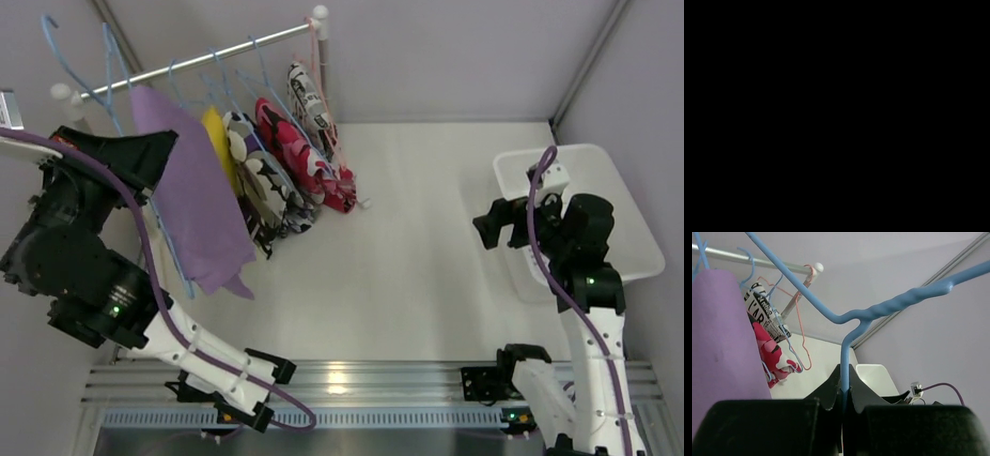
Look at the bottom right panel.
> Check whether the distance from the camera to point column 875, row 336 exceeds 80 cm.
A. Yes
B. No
A. Yes
